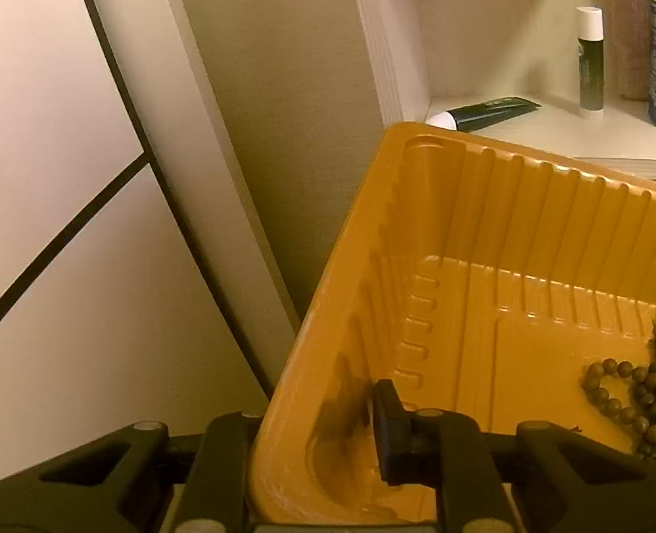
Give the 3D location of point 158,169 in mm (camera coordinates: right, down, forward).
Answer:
(-136, -77, 378)

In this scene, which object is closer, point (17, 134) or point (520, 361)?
point (520, 361)

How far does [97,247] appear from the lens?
0.32 metres

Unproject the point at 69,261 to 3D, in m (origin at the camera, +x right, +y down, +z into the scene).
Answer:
(-0.168, -0.004, 0.292)

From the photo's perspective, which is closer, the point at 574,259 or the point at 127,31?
the point at 574,259

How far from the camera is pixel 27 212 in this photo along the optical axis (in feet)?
0.85

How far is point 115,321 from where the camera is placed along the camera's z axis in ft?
1.09

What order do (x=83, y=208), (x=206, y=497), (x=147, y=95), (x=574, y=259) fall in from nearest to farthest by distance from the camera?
(x=206, y=497) → (x=574, y=259) → (x=83, y=208) → (x=147, y=95)

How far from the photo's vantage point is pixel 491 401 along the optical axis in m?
0.20

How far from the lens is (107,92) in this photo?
31.9cm

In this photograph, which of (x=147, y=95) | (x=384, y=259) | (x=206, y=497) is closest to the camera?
(x=206, y=497)

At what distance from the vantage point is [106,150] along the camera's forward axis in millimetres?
322

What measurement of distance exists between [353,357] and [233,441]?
0.194 feet

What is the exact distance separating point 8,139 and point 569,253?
1.054 ft

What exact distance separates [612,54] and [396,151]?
0.598 ft

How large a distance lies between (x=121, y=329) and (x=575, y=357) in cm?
29.6

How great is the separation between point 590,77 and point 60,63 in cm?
33.3

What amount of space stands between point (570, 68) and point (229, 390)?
1.365 ft

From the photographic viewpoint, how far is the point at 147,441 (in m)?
0.09

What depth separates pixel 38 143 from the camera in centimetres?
26.5

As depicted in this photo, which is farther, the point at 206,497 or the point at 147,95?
the point at 147,95

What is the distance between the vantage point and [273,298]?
465 mm

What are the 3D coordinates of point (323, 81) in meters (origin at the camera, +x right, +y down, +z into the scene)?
(-0.004, -0.140, 0.357)
